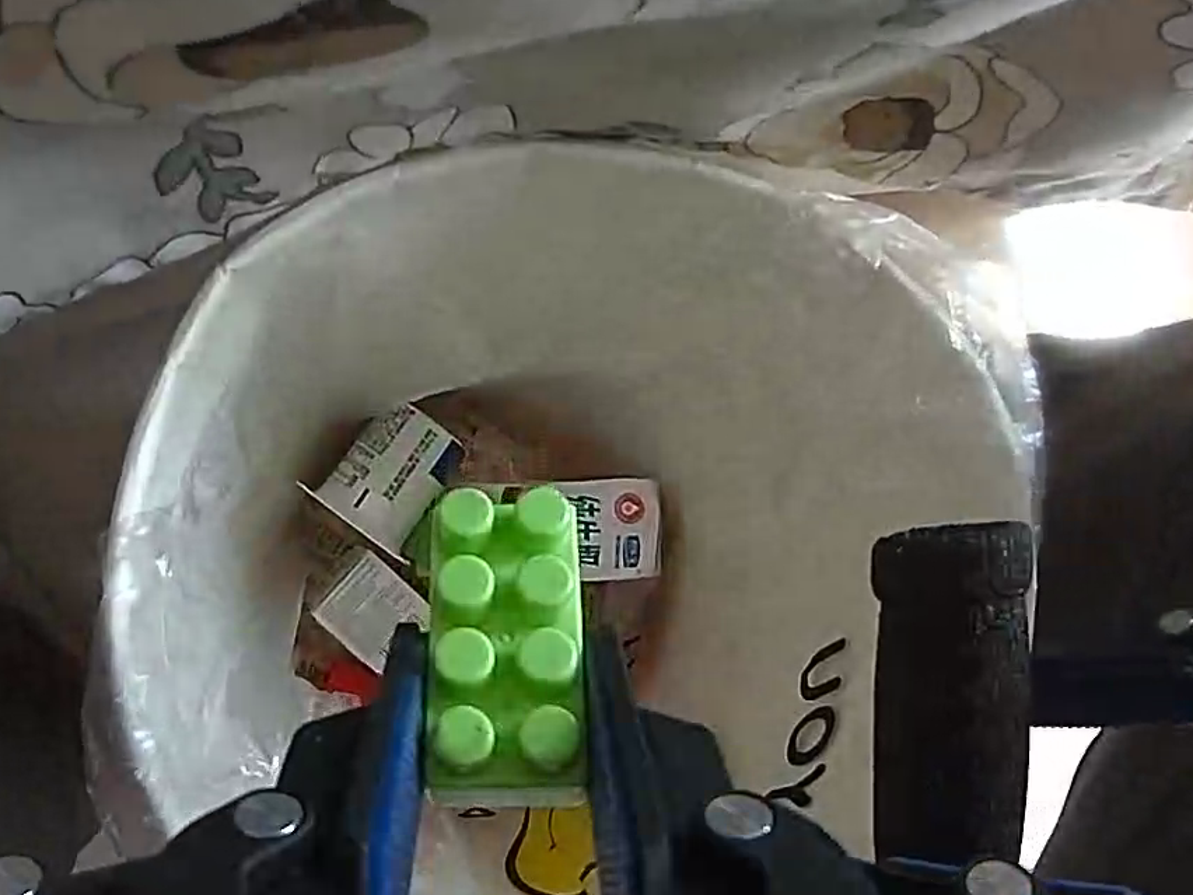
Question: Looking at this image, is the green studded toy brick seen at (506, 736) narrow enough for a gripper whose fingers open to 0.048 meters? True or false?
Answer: true

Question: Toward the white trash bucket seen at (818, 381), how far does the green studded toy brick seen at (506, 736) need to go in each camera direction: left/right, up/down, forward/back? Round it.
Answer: right 0.10 meters / up 0.06 meters / forward 0.17 meters

